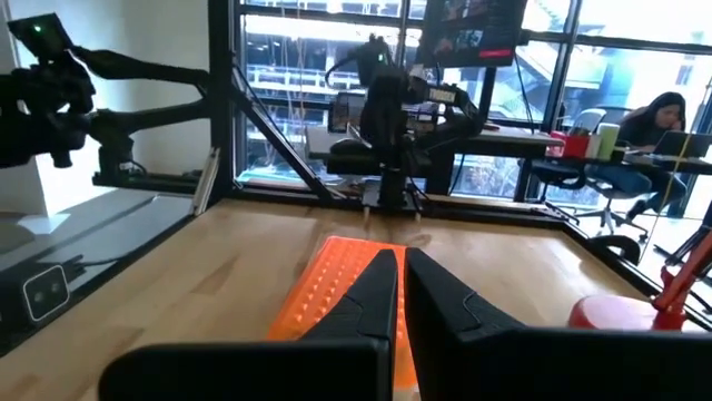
Straight-line distance, the box seen at column 328, row 283 to the point at column 554, row 170: 3.1 m.
The estimated depth of the point at column 312, row 266 from the camera is 0.4 m.
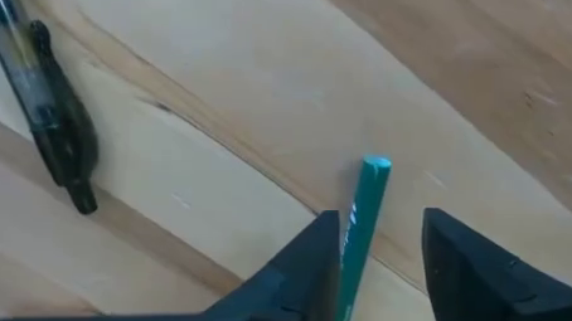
Straight-line distance, the green pencil seen at column 363, row 212 to the black pen seen at column 49, row 117: 0.1 m.
The estimated depth of the point at column 468, row 48 from the camera is 0.1 m.
